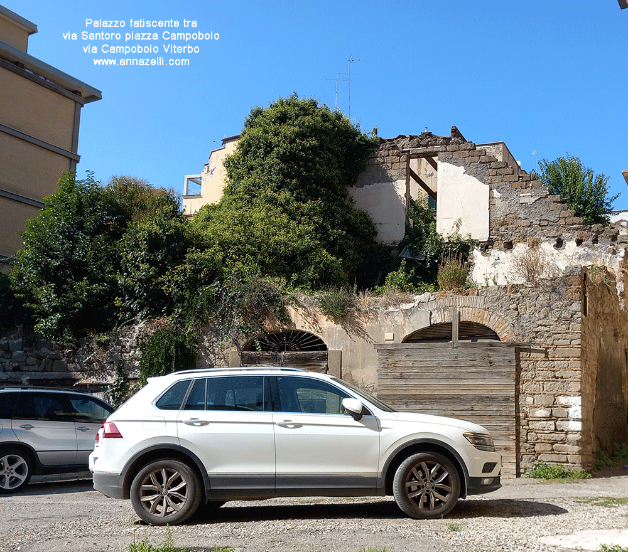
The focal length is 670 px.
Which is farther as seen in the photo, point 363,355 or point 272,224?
point 272,224

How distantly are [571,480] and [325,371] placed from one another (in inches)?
198

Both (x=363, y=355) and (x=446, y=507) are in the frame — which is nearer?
(x=446, y=507)

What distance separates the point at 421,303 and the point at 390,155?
9264 mm

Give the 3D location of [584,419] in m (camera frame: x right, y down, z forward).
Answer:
(4.77, 2.54, 11.89)

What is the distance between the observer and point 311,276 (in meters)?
17.6

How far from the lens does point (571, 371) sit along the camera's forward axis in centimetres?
1191

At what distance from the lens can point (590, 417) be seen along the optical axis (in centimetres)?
1241

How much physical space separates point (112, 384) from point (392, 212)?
10.4 metres

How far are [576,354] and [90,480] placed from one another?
29.6 ft

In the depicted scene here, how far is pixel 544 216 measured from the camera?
1906cm

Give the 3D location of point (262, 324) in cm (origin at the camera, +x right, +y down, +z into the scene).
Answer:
(-109, 103, 1432)

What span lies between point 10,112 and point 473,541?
2476 cm

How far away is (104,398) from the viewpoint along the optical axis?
589 inches

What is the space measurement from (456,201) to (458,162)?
1.28 meters

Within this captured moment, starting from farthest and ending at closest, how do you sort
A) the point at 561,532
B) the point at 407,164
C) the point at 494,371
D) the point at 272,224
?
the point at 407,164 → the point at 272,224 → the point at 494,371 → the point at 561,532

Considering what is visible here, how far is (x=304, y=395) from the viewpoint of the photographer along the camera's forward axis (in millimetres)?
7609

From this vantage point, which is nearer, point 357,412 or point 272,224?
point 357,412

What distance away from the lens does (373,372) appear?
1345 centimetres

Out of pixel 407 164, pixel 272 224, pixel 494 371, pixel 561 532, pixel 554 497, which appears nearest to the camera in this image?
pixel 561 532

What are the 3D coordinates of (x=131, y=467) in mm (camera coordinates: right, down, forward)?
(-1979, 2081, 7309)

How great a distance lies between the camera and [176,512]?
719cm

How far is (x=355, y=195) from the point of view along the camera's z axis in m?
21.8
